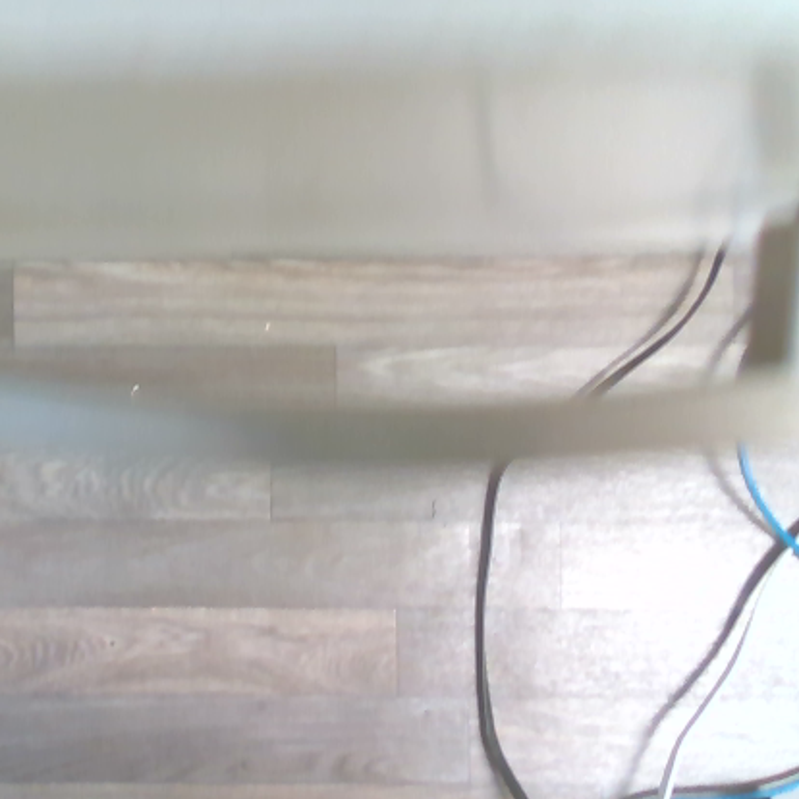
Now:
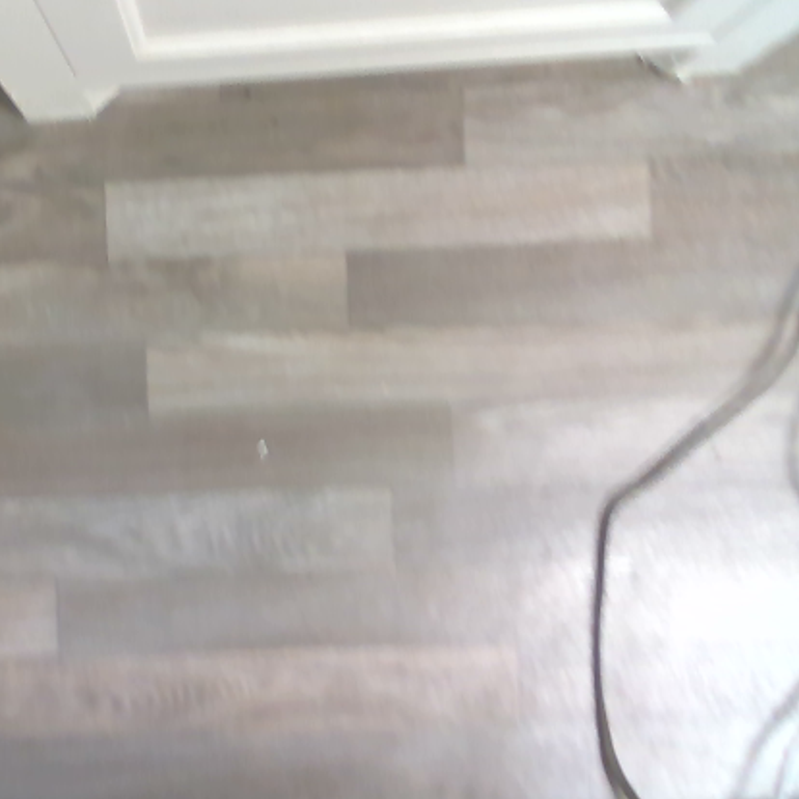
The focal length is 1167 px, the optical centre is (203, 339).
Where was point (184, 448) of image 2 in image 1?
[52, 387]
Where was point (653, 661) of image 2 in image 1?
[542, 630]
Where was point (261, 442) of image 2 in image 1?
[134, 384]
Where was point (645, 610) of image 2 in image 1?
[536, 577]
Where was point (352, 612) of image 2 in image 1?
[223, 568]
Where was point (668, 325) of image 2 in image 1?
[574, 271]
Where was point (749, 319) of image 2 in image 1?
[661, 265]
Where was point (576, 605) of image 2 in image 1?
[462, 568]
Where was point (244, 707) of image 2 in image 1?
[104, 664]
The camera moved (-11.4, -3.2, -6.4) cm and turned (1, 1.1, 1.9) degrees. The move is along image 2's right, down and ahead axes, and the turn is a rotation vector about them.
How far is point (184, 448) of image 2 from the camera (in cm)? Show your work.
In image 1: (52, 387)
Lens distortion: small
Without the rotation = (52, 387) rotated by (-1, -1.1, -1.9) degrees = (31, 413)
Disparity in x = 31 - 184 = -153 px
Pixels from centre = 31 - 203 = -172 px
Depth = (focal length * move right - pixels from centre * move ahead) / disparity = (1167 * (-11.4) - (-172) * (-6.4)) / (-153) = (-13303.8 - 1100.8) / (-153) = -14404.6 / (-153) = 94.1 cm
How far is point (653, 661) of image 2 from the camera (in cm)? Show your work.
In image 1: (542, 630)
Lens distortion: small
Without the rotation = (542, 630) rotated by (-1, -1.1, -1.9) degrees = (529, 639)
Disparity in x = 529 - 653 = -124 px
Pixels from centre = 529 - 203 = 326 px
Depth = (focal length * move right - pixels from centre * move ahead) / disparity = (1167 * (-11.4) - 326 * (-6.4)) / (-124) = (-13303.8 - (-2086.4)) / (-124) = -11217.4 / (-124) = 90.5 cm
